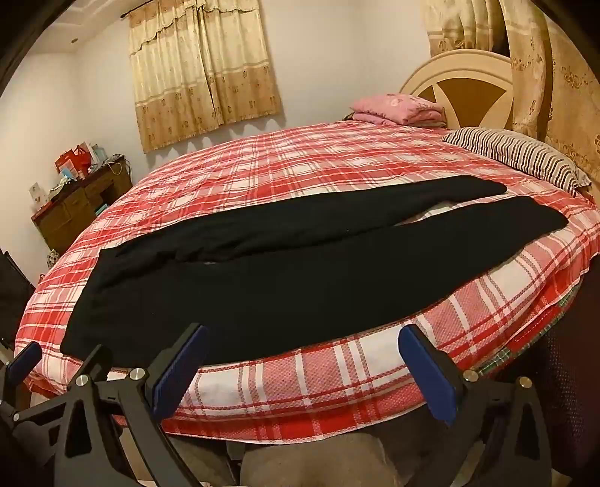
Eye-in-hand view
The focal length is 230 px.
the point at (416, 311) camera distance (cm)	19.7
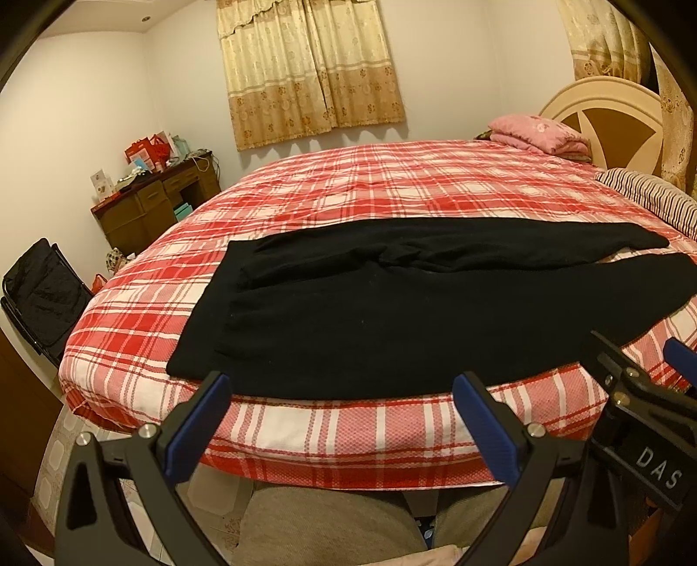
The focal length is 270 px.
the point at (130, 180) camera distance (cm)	134.2
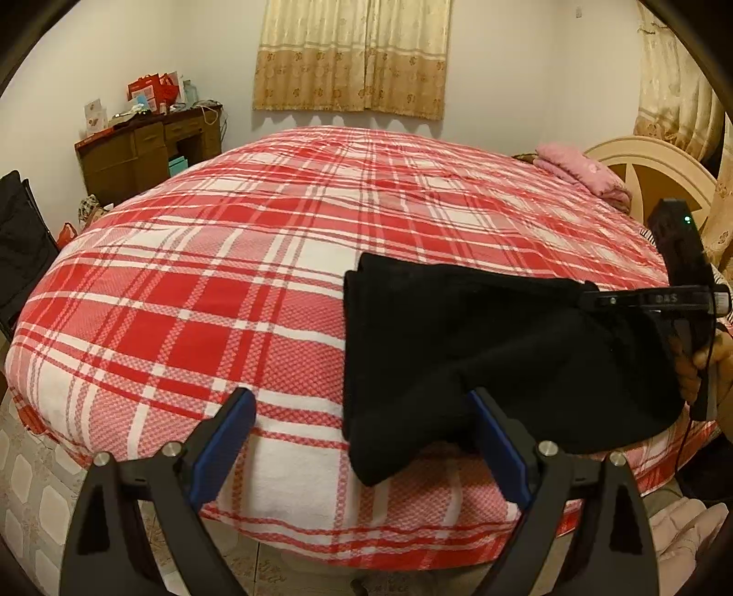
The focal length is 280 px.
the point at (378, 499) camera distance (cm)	10.6
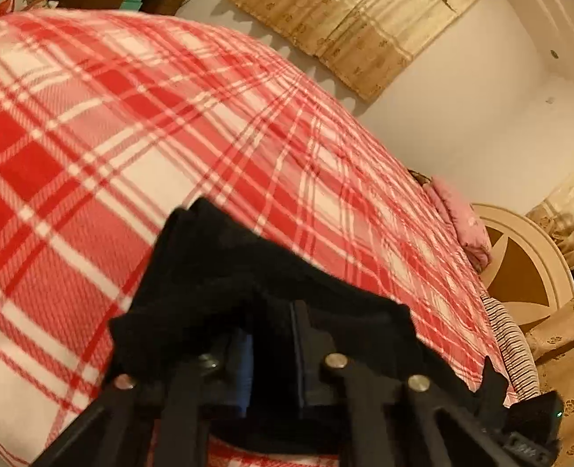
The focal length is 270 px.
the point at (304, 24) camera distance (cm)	160.4
